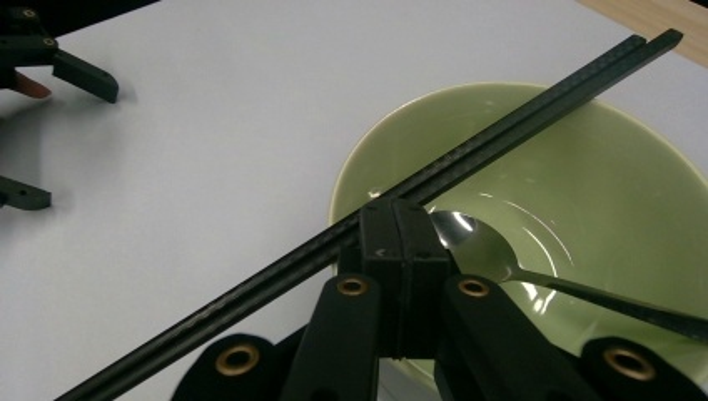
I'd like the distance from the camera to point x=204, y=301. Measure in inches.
Roughly 7.3 inches
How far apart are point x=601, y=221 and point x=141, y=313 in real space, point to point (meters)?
Roughly 0.220 meters
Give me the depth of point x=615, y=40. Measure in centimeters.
Roughly 25.6 centimeters
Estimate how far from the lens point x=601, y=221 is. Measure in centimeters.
Roughly 14.7 centimeters
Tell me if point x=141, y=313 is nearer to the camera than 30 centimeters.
Yes
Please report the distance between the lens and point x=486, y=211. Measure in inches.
Roughly 6.9 inches
